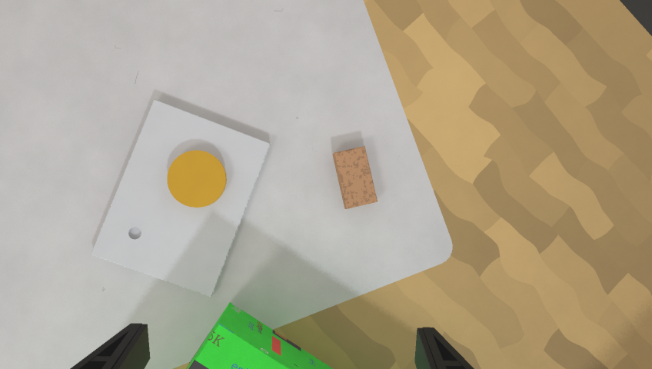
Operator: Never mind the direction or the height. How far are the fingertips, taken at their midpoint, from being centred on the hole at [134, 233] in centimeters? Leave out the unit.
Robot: 12.1
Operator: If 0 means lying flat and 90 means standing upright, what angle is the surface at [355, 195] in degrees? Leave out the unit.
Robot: 0
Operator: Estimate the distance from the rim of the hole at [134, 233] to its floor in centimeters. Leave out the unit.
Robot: 0.4
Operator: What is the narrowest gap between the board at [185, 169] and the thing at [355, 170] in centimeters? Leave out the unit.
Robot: 5.6
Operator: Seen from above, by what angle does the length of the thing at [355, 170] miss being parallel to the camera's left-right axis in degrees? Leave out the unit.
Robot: 77
